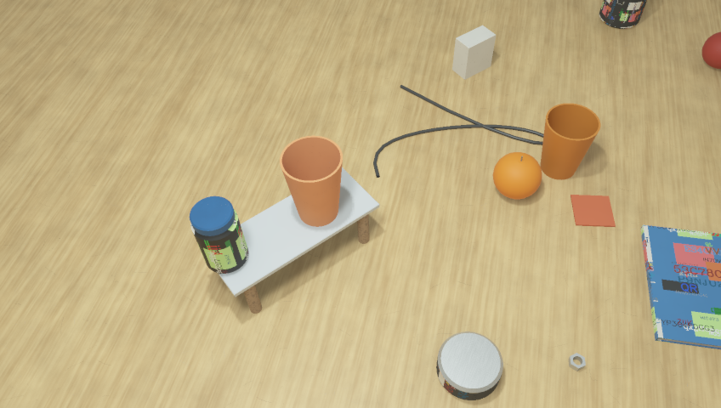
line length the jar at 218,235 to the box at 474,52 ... 24.8 inches
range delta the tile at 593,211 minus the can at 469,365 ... 7.4 inches
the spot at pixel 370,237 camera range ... 38.1 inches
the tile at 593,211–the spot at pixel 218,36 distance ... 32.7 inches
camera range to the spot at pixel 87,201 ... 40.6 inches
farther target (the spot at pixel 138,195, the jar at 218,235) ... The spot at pixel 138,195
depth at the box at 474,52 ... 45.2 inches
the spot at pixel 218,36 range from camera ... 51.2 inches
